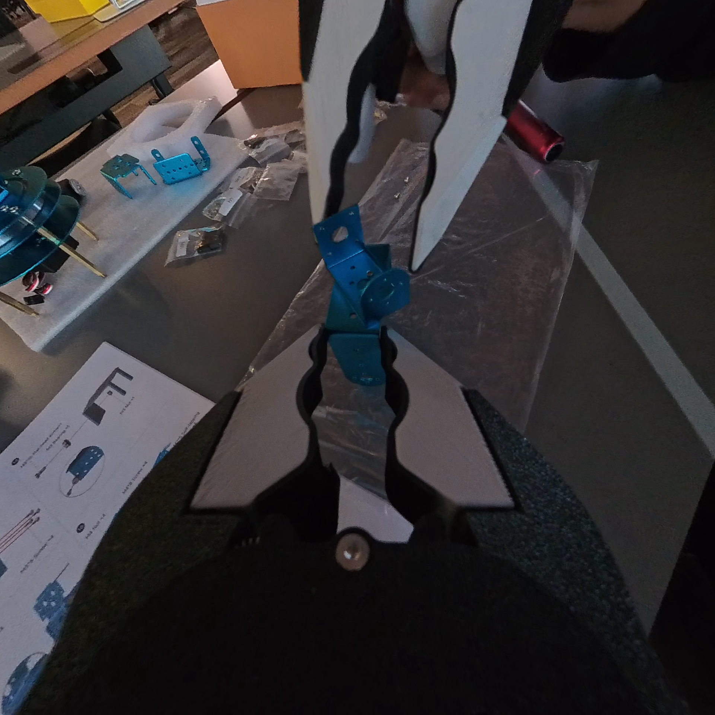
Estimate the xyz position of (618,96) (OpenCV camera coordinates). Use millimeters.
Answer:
(232, -231, 267)

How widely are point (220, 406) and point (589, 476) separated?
0.556 feet

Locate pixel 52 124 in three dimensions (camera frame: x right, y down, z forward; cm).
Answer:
(-85.7, -65.2, 84.1)

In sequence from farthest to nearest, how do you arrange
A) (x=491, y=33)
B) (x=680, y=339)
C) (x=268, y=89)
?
1. (x=268, y=89)
2. (x=680, y=339)
3. (x=491, y=33)

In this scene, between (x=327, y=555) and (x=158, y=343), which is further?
(x=158, y=343)

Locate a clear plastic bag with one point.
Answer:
(484, 294)

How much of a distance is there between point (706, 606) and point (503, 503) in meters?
0.305

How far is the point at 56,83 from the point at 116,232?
1046 mm

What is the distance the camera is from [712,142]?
0.730 ft

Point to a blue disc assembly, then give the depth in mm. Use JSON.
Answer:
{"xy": [27, 224], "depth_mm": 234}

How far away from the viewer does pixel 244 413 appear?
0.276 ft

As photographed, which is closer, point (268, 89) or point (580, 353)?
point (580, 353)

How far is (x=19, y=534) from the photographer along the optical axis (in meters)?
0.190

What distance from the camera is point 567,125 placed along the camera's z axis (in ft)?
0.864

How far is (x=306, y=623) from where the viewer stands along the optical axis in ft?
0.143

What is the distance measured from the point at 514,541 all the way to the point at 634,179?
29.1 cm

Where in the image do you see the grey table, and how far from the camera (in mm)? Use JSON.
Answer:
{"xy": [216, 309], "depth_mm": 250}

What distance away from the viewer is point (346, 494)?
0.164 m

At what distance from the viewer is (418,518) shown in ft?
0.238

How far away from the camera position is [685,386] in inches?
6.11
